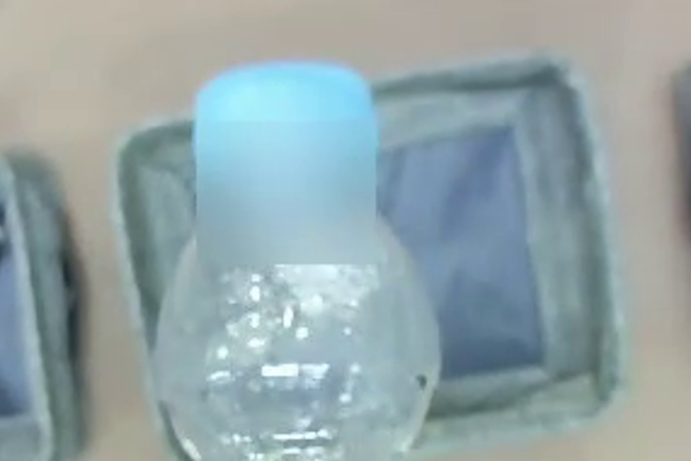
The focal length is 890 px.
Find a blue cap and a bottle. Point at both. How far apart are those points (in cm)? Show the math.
Blue cap: at (282, 129), depth ~ 12.1 cm
Bottle: at (294, 328), depth ~ 11.3 cm
Gap across the image ~ 2.8 cm
Depth gap = 12.1 - 11.3 = 0.8 cm
Straight-line distance = sqrt(gap across the image**2 + depth gap**2) = sqrt(2.8**2 + 0.8**2) = 2.9 cm
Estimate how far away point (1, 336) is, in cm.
62.3
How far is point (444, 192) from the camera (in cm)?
56.2
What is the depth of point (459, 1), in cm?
55.0
